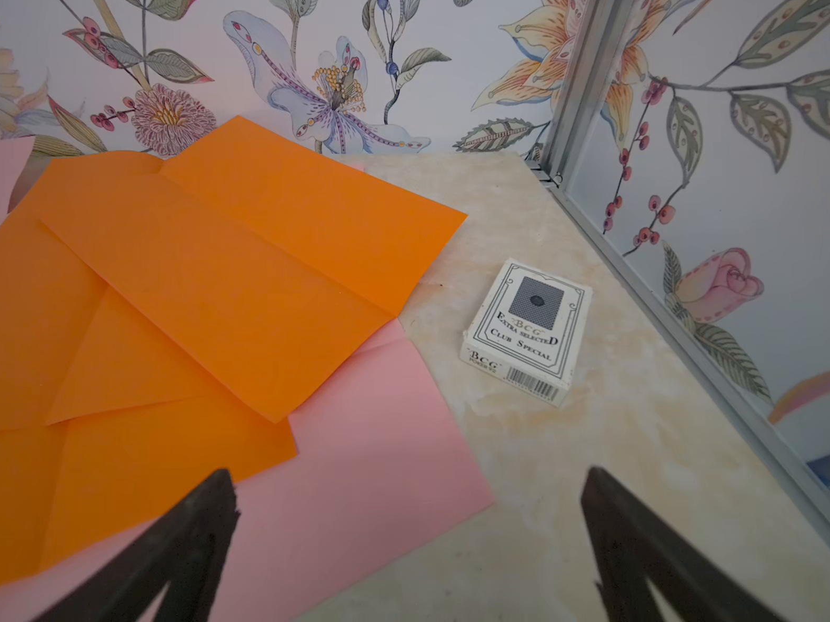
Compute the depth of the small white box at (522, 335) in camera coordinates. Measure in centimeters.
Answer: 22.5 cm or so.
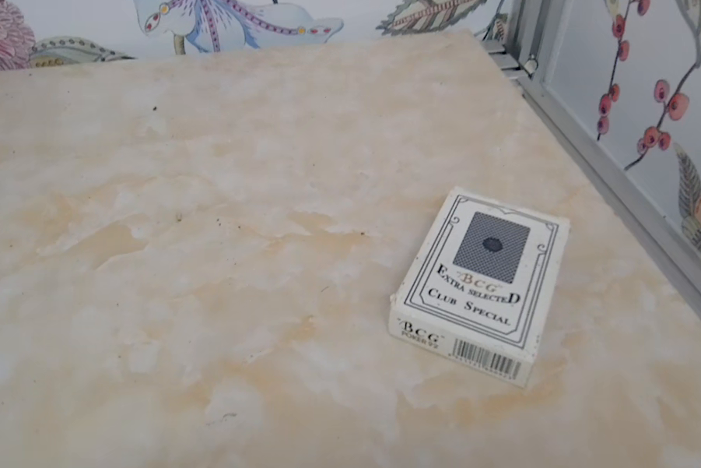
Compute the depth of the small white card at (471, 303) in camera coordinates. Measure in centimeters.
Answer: 24.1 cm or so.
